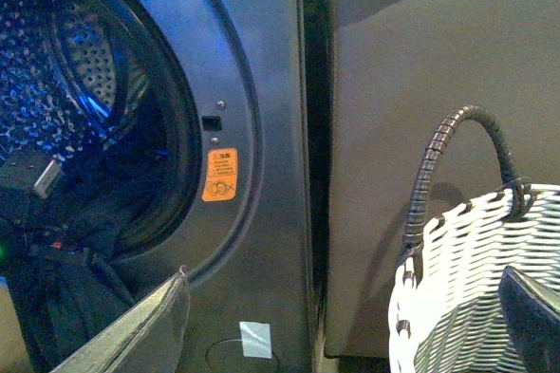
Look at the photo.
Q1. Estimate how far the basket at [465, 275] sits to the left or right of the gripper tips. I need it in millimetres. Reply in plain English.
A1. The lateral offset of the basket at [465, 275] from the gripper fingertips is 137 mm to the right.

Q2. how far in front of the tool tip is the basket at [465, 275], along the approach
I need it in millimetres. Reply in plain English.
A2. The gripper's remaining advance to be level with the basket at [465, 275] is 183 mm.

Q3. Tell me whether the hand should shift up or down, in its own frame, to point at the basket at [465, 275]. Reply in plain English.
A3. For pointing at the basket at [465, 275], the required vertical shift in the end effector's frame is down.

